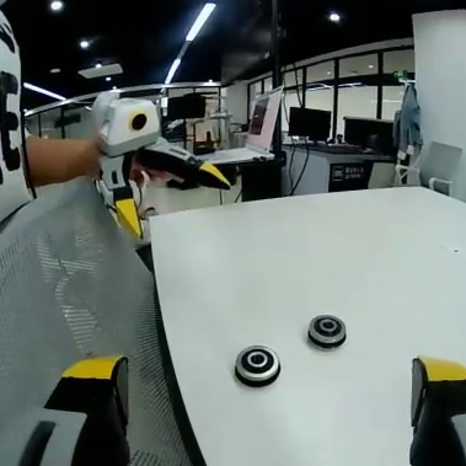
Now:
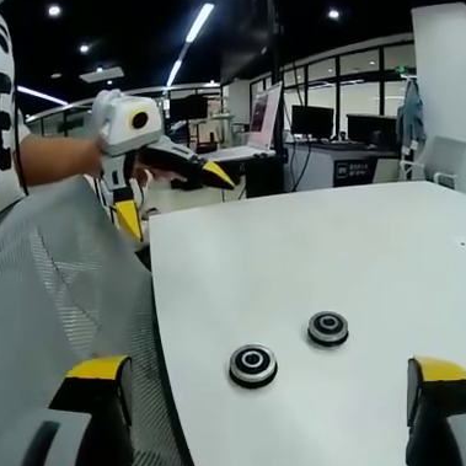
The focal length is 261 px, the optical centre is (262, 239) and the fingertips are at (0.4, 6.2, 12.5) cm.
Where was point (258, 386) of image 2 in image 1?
[262, 384]
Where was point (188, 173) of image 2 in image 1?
[185, 174]
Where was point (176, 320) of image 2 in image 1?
[180, 321]
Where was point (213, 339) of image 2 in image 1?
[215, 340]
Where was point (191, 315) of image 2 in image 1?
[193, 315]
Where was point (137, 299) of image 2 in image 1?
[139, 299]
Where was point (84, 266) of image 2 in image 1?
[88, 265]
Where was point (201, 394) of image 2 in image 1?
[209, 391]
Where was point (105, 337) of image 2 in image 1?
[108, 337]
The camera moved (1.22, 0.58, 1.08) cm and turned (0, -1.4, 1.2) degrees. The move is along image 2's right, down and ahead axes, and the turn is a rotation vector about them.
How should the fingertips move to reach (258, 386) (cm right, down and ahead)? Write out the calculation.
In image 1: (262, 384)
Lens distortion: too large to triangulate
Depth: about 20.7 cm
Right of the camera: about -0.4 cm
Down from the camera: about 13.1 cm
From the fingertips = (right, down, depth) - fingertips = (-0.4, 13.1, 20.7) - (0.4, 6.2, 12.5) = (-0.8, 6.9, 8.2) cm
Would closing now pinch that exact spot? no
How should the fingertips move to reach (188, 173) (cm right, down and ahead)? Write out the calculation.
In image 1: (185, 174)
Lens distortion: small
With the camera's turn undone = (185, 174) rotated by (0, 1.4, -1.2) degrees = (191, 176)
Parallax in x = 191 - 188 = 3 px, too small to triangulate
Depth: about 30.0 cm
Right of the camera: about -8.9 cm
Down from the camera: about -7.9 cm
From the fingertips = (right, down, depth) - fingertips = (-8.9, -7.9, 30.0) - (0.4, 6.2, 12.5) = (-9.3, -14.1, 17.5) cm
Would closing now pinch that exact spot? no
